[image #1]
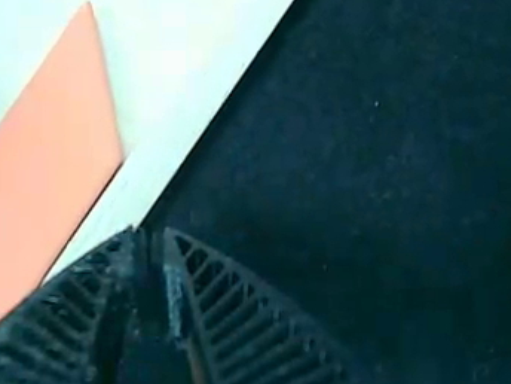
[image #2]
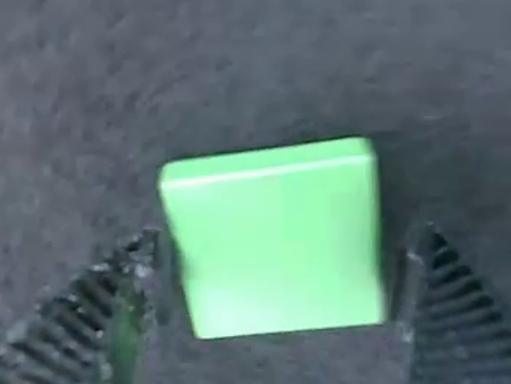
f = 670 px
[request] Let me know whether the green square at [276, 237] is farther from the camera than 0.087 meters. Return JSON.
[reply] {"result": true}
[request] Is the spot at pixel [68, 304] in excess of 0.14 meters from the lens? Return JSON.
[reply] {"result": false}
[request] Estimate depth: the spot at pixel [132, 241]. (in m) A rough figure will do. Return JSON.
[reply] {"result_m": 0.12}
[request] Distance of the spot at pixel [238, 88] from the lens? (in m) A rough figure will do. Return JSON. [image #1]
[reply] {"result_m": 0.16}
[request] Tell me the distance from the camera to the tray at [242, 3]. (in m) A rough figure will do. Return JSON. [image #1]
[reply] {"result_m": 0.16}
